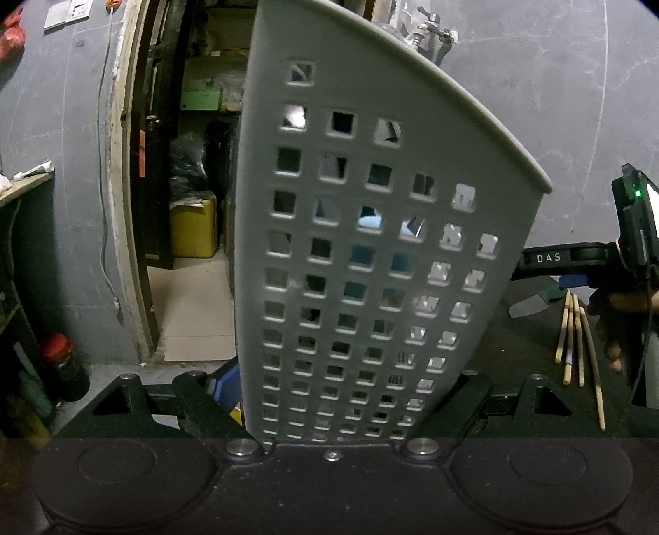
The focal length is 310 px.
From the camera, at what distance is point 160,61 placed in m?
1.05

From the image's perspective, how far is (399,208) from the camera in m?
0.06

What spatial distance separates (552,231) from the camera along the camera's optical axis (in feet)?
1.42

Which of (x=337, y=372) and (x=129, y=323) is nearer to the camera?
(x=337, y=372)

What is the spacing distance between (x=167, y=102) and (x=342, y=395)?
5.595ft

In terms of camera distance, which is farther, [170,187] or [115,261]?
[170,187]

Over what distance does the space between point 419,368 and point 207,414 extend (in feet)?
0.20

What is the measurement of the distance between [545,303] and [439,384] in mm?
353

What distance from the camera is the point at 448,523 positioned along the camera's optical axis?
0.120ft

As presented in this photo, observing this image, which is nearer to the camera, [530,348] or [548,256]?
[548,256]

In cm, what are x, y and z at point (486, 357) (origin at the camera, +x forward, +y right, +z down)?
(22.8, 12.9, 6.0)

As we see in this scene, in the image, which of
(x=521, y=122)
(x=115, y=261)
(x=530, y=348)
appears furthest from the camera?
(x=115, y=261)

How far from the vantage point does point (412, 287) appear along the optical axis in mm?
73

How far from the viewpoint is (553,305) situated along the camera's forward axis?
33.8 centimetres

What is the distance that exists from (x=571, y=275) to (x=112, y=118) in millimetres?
1006

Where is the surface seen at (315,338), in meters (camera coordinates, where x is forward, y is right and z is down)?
(0.086, -0.004, 0.015)

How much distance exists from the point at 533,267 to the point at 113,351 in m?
1.30

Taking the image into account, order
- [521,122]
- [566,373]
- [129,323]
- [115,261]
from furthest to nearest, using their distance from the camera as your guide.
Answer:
[129,323] → [115,261] → [521,122] → [566,373]

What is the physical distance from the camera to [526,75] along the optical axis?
41.2cm

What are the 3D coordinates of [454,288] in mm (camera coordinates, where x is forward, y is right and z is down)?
(72, 30, 1)

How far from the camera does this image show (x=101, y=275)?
811 mm

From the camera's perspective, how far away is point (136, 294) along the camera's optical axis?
0.91 meters
